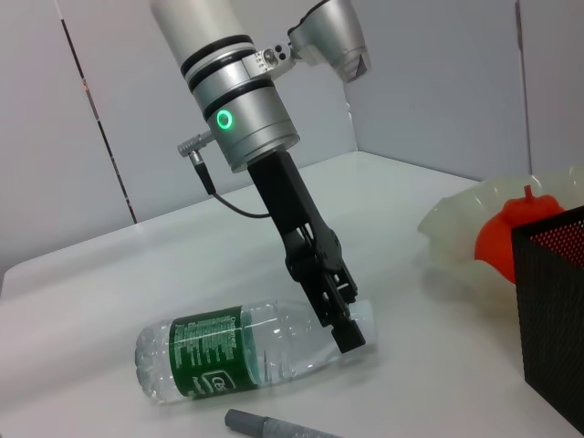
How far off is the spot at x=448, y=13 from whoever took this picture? 66.0 centimetres
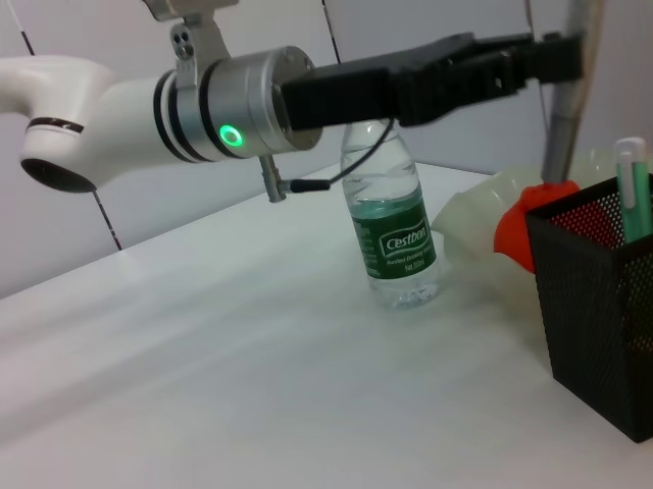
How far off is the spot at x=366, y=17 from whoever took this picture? 83.7 centimetres
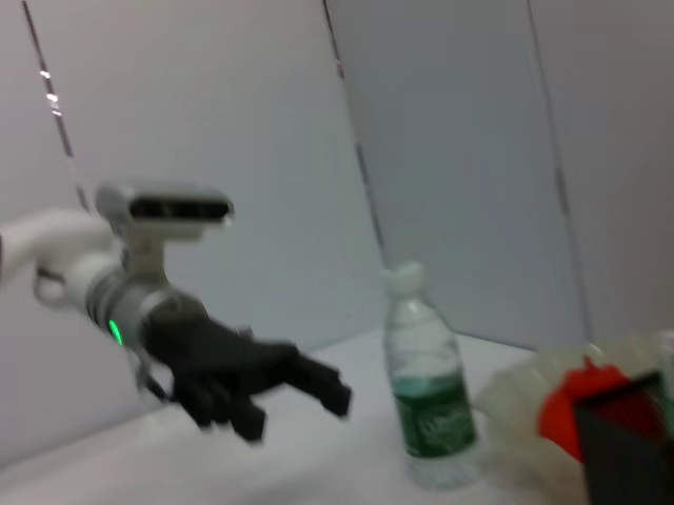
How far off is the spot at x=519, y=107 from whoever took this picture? 65.1 centimetres
